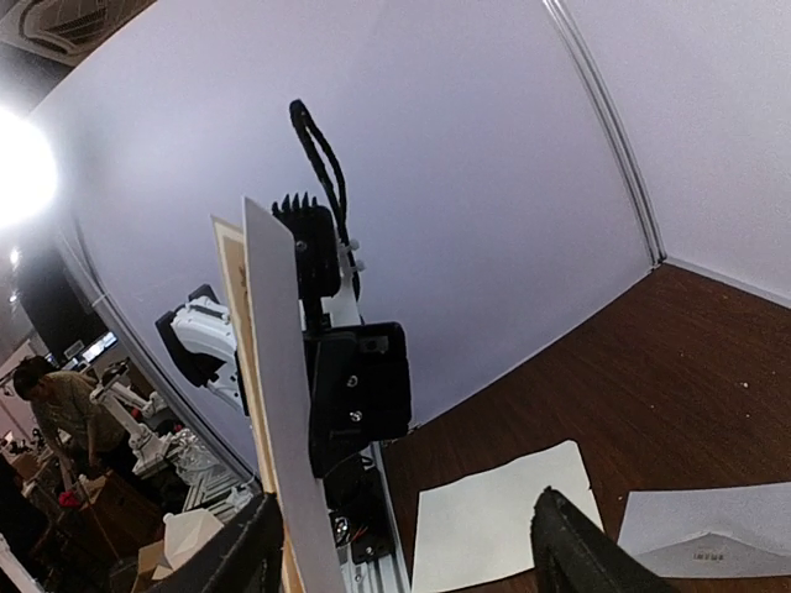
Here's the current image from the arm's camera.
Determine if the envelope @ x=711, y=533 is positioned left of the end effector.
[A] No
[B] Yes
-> [A] No
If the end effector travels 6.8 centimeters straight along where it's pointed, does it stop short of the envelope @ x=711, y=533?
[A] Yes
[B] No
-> [A] Yes
